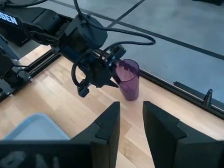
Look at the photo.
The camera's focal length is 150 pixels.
Q: Distance from camera to the point at (213,93): does it exceed 2 m?
A: no
Q: Work out whether the point at (144,95) or the point at (220,13) is the more distant one.
A: the point at (220,13)
Q: Could you estimate how far the point at (196,41) is from the camera? Measure in m.
A: 1.9 m
Q: How far back from the lens is the point at (169,29)? Measure in m.
A: 2.1 m
Q: What is the distance between the camera and the point at (70,106)? Measure in m.
A: 0.6 m
Q: Measure the point at (186,137) to the point at (213,93), straight line. Measure in m.
A: 1.7 m
